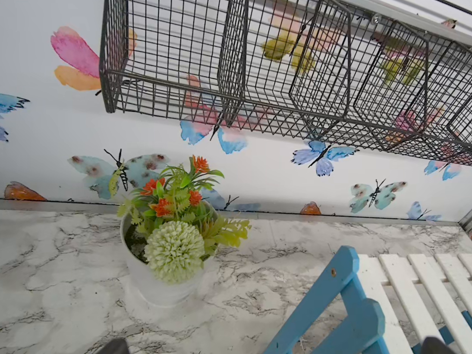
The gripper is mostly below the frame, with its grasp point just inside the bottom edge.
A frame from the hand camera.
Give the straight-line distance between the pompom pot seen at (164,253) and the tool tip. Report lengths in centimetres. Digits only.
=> 24.2
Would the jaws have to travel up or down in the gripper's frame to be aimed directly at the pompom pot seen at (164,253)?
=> down
